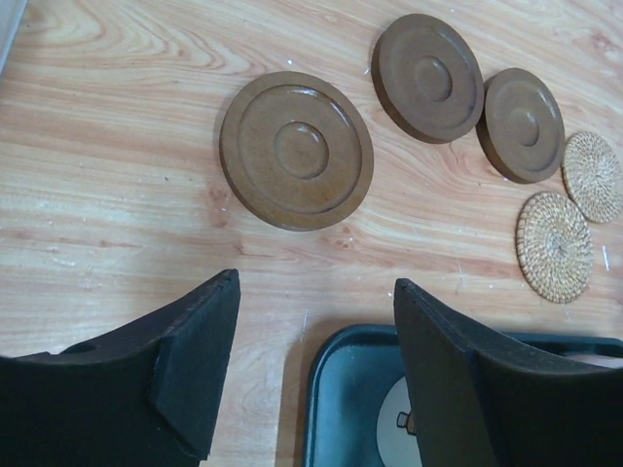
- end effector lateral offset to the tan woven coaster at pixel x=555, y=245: 9in to the right
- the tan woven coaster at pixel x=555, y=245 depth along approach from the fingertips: 6in
